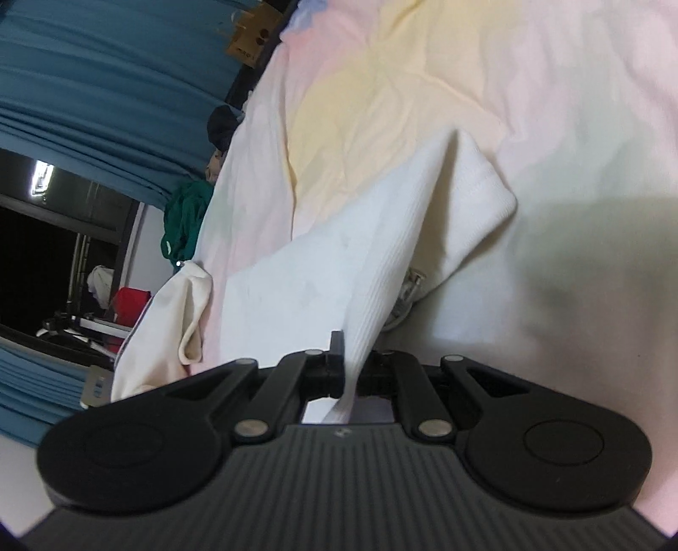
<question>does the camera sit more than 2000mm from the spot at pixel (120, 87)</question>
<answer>Nope</answer>
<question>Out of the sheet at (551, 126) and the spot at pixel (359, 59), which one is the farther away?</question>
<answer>The spot at pixel (359, 59)</answer>
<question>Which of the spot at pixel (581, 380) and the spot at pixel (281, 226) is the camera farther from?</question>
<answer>The spot at pixel (281, 226)</answer>
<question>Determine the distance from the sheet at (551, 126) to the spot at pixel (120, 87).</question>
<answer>1906mm</answer>
